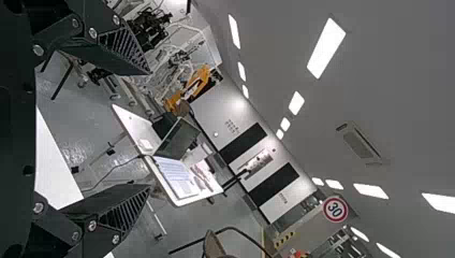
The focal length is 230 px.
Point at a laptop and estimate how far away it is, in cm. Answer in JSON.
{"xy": [182, 134], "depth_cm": 124.8}
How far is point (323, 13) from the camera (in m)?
2.631
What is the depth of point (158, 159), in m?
1.122
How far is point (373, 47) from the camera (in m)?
2.329
